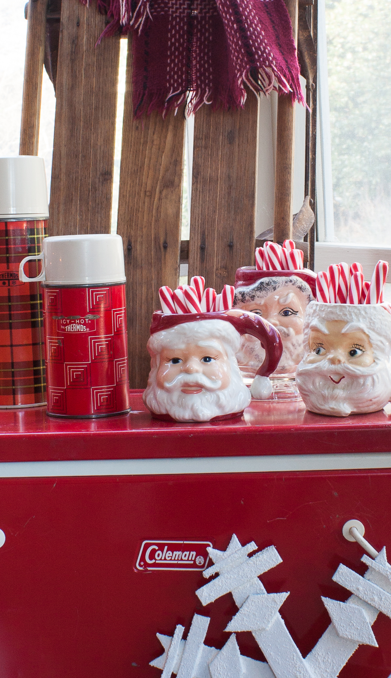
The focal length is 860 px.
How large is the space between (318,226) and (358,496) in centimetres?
61

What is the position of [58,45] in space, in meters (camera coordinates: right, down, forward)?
(-0.19, -0.41, 1.16)

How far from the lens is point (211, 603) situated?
84 cm

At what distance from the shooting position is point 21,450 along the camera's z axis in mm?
828

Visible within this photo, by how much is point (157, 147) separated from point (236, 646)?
627 mm

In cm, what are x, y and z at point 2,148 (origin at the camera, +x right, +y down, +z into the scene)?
(-30, -30, 131)

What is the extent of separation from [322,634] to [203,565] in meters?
0.12

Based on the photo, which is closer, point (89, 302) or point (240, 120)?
point (89, 302)

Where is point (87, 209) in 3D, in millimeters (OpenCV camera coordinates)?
(-146, -174, 1137)

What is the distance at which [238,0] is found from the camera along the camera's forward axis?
1.04 metres

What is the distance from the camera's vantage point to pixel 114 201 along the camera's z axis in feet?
4.07

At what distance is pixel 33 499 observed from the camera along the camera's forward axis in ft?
2.75

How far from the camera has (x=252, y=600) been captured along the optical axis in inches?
32.3

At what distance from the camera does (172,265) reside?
1.15 meters

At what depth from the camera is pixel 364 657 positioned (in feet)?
2.78

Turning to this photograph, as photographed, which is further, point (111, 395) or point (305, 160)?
point (305, 160)

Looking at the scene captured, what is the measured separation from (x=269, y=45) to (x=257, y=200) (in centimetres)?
32

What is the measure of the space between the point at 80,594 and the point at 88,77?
25.5 inches

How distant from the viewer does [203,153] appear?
116 cm

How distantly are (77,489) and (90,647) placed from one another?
0.15m

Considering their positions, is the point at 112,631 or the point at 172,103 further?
the point at 172,103
